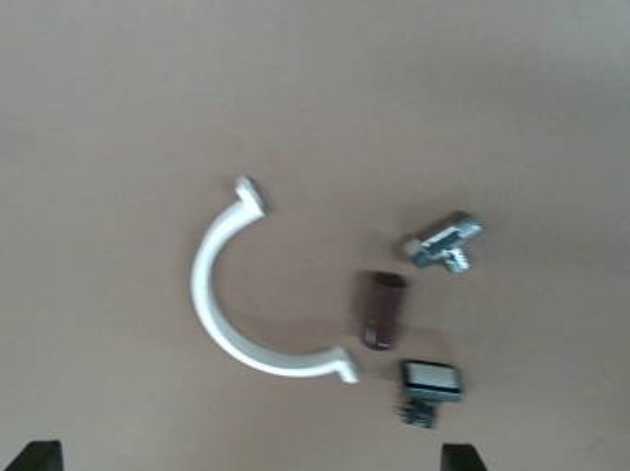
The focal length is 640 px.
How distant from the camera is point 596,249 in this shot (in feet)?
1.75

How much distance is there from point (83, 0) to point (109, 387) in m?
0.34

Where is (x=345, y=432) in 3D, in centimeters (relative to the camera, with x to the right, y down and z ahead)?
(2.8, 18.6, 60.4)

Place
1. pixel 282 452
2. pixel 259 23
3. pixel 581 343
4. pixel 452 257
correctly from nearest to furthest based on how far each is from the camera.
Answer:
pixel 259 23
pixel 452 257
pixel 581 343
pixel 282 452

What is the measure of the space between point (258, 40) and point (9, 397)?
40.9 cm

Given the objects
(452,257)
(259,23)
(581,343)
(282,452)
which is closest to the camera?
(259,23)

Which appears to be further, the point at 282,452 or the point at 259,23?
the point at 282,452

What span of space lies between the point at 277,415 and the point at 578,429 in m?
0.28

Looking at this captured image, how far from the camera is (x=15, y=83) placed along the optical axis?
0.49 metres

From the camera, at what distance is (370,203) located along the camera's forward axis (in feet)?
1.71

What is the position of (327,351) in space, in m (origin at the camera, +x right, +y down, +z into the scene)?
(0.011, 0.103, 0.569)

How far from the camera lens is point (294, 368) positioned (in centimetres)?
55.3

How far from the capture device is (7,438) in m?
0.61

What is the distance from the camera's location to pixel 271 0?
1.520ft

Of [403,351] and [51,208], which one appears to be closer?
[51,208]

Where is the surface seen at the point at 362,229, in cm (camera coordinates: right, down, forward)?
(3.8, -0.5, 52.8)

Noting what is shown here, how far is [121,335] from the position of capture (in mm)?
568

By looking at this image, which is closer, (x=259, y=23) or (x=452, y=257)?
(x=259, y=23)

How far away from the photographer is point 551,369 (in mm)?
575

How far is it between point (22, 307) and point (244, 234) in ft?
0.70

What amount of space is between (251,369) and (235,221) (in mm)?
152

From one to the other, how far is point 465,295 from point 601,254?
114 mm

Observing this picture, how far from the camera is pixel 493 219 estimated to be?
523 millimetres
